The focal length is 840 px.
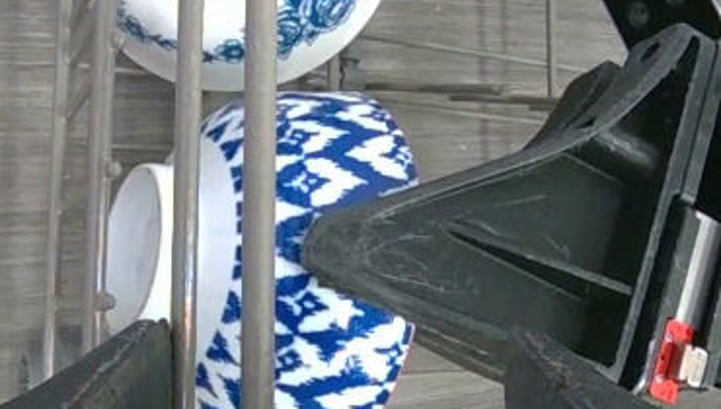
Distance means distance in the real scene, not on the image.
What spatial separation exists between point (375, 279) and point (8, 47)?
0.689ft

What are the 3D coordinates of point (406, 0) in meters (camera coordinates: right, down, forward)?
(0.022, -0.099, 0.414)

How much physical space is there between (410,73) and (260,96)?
0.29 meters

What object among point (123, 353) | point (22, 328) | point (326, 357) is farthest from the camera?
point (22, 328)

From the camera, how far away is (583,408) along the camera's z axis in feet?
0.33

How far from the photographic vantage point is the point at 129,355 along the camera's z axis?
4.76 inches

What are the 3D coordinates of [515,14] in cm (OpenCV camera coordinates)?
(8.0, -9.8, 44.2)

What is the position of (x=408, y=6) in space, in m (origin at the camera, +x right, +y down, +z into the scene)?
(0.023, -0.096, 0.414)

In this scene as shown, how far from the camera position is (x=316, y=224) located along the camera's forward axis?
7.73 inches

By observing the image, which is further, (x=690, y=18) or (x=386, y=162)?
(x=690, y=18)

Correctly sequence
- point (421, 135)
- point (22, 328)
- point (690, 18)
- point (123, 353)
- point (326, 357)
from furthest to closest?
point (421, 135) > point (22, 328) > point (690, 18) > point (326, 357) > point (123, 353)

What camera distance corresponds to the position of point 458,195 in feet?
0.68

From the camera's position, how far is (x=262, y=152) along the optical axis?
125mm

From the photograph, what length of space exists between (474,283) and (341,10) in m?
0.12

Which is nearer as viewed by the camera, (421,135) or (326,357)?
(326,357)

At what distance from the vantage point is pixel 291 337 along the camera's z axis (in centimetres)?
20.0

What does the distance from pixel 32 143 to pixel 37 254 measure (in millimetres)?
44

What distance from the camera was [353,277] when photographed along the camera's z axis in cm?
19.5

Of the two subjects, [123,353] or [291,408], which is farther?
[291,408]

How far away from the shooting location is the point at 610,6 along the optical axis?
0.28 m

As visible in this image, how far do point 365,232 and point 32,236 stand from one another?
0.595 feet

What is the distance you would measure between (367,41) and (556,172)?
0.667ft

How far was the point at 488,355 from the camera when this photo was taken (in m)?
0.21
